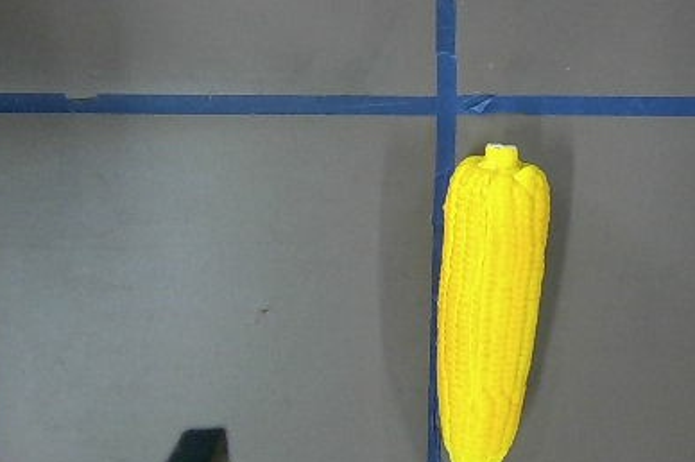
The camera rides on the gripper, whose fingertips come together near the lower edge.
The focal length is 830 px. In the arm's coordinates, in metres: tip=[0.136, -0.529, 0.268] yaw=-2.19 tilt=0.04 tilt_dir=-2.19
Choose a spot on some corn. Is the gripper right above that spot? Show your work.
Corn: pixel (497, 208)
Where the gripper would land: (424, 203)
Offset right in the picture ≈ 0.031 m
Offset up in the picture ≈ 0.005 m
Picture right, in the arm's axes = (cos(yaw), sin(yaw)) = (cos(-2.19), sin(-2.19)) = (-0.580, -0.814)
Picture up, in the arm's axes = (-sin(yaw), cos(yaw)) = (0.814, -0.580)
Move = offset right × picture right + offset up × picture up = 0.031 × (-0.580, -0.814) + 0.005 × (0.814, -0.580) = (-0.014, -0.028) m
Goal = tip + move = (0.136, -0.529) + (-0.014, -0.028) = (0.122, -0.557) m
Length of the move = √((-0.014)² + (-0.028)²) = 0.031 m
Lined up (within 0.02 m)? 0.031 ≥ 0.02, so no
